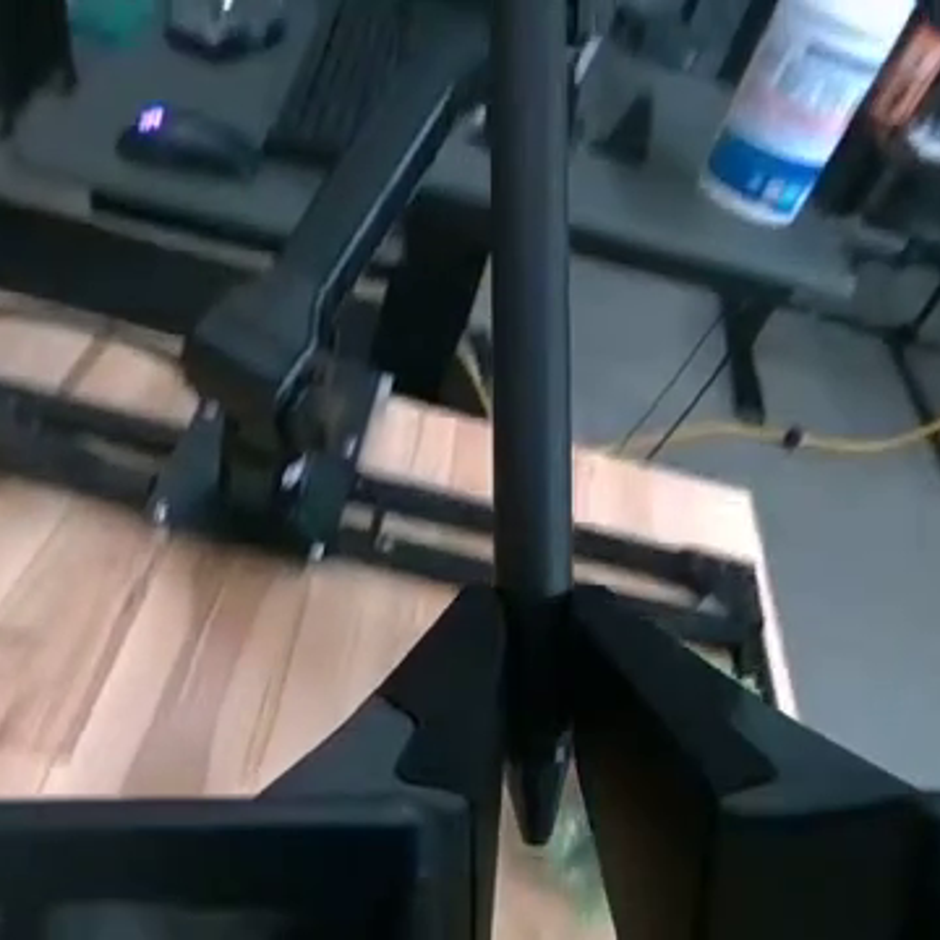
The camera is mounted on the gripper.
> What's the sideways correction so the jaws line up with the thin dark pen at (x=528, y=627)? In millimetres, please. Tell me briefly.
I'd say 3 mm to the left.
